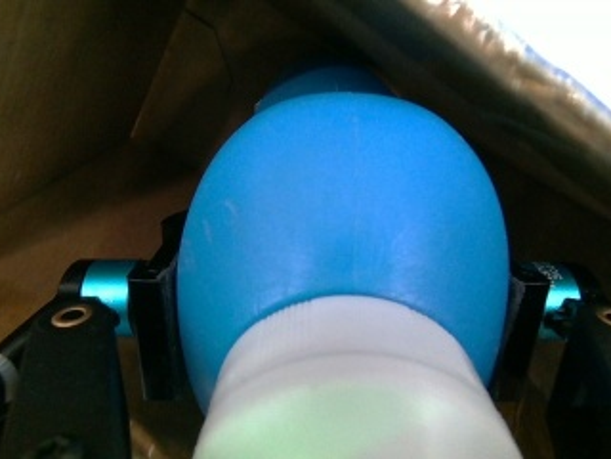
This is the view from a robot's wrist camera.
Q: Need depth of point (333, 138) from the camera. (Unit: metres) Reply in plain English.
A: The distance from the camera to point (333, 138) is 0.073 m.
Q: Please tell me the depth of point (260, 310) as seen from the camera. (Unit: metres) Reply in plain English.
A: Point (260, 310) sits 0.066 m from the camera.
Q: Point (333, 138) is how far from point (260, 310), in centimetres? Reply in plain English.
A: Point (333, 138) lies at a distance from point (260, 310) of about 3.2 cm.
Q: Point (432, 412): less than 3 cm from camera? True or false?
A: False
